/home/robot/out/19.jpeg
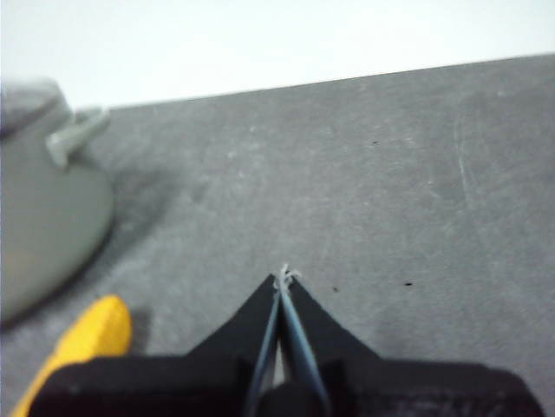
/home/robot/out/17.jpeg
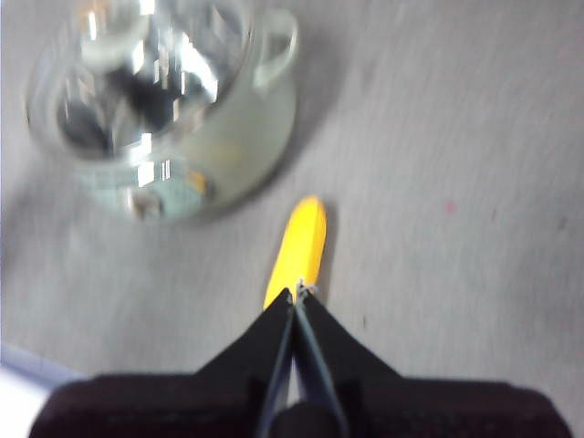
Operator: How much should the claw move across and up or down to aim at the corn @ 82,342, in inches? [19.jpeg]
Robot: 4.8 inches left and 3.6 inches down to line up with the corn @ 82,342.
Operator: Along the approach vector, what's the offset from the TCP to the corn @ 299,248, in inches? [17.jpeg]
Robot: About 8.6 inches along the axis.
